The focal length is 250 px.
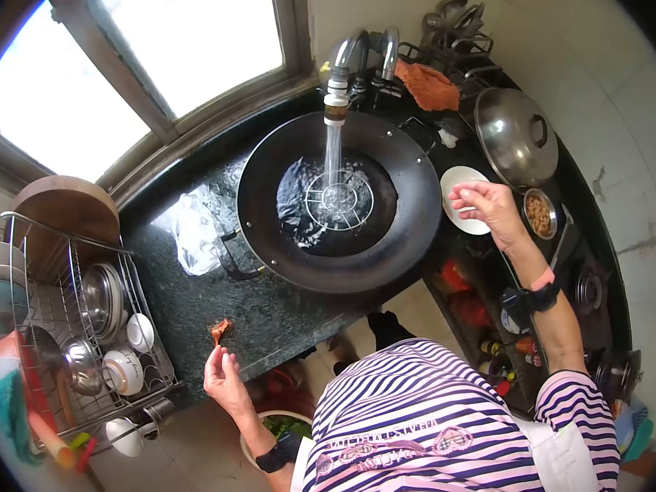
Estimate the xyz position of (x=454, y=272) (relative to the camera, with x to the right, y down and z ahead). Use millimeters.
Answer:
(592, 119, 1071)

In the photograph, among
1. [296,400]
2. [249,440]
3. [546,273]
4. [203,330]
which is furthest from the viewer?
[296,400]

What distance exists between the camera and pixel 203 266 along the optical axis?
520 millimetres

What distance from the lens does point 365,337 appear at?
1.298 meters

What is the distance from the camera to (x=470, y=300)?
3.500ft

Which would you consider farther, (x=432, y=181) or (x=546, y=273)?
(x=432, y=181)

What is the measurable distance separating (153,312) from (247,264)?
30.5cm

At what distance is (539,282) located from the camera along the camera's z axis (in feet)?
0.859

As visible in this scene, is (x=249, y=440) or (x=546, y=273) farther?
(x=249, y=440)

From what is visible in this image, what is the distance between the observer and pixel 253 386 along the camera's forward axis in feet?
3.267

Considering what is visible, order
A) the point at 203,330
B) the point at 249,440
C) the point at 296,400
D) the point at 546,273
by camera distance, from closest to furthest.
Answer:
1. the point at 546,273
2. the point at 249,440
3. the point at 203,330
4. the point at 296,400

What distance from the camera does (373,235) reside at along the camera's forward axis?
578 mm

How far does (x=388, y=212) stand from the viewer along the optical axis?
0.610 meters

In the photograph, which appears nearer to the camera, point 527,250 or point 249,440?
point 527,250

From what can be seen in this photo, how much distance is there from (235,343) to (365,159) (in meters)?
0.561

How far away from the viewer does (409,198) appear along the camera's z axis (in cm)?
57.1

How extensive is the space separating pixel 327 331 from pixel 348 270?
0.137 metres

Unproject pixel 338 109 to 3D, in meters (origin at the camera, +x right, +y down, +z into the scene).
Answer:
(0.018, -0.255, 0.420)

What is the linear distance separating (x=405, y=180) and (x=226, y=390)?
1.927ft

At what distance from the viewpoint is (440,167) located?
626mm

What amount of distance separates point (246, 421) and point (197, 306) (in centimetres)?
31.0

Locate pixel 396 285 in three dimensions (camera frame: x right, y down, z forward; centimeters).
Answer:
(15.7, 9.1, 56.4)

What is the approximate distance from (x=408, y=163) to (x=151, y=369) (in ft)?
2.685
